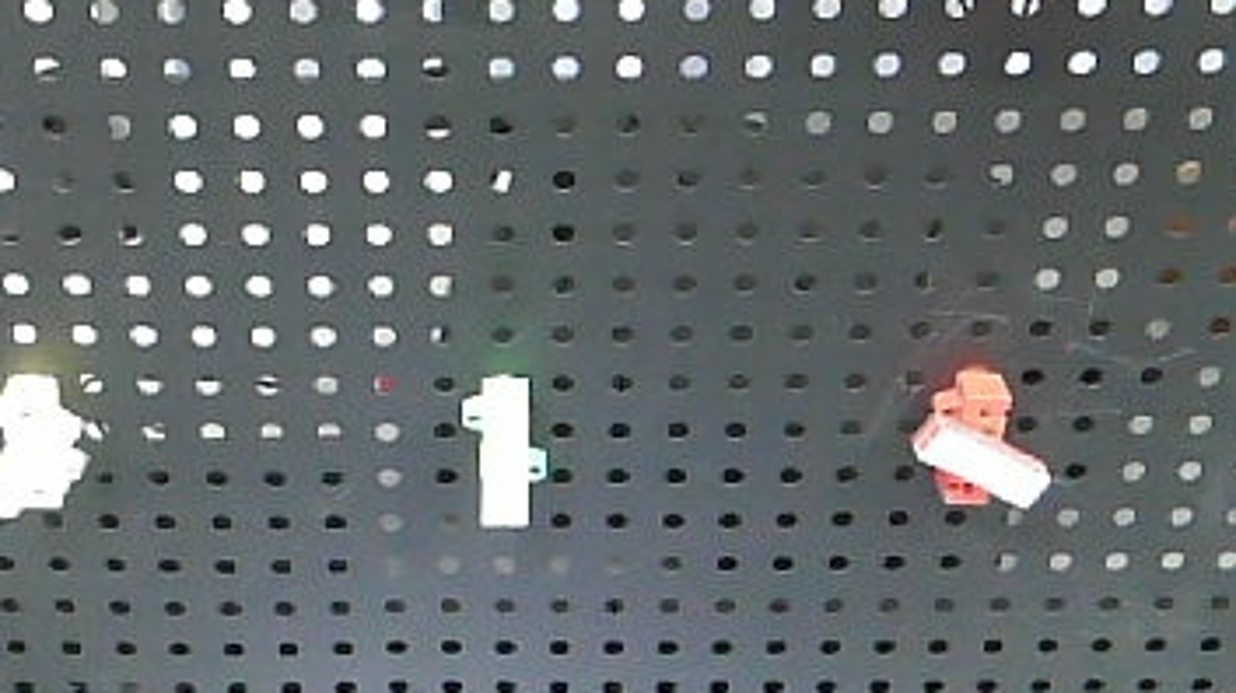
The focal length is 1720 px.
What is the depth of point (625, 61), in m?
0.420
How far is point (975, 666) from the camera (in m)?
0.514
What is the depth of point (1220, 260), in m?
0.453
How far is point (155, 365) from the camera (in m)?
0.460
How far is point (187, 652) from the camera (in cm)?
50.8
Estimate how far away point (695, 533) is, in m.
0.486
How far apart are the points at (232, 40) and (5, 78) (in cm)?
5.7
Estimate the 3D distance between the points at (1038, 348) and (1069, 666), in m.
0.115
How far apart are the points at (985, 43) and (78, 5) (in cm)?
21.9
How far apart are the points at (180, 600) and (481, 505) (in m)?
0.096
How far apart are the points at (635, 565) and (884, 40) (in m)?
0.173
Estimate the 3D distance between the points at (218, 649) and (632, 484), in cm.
13.6
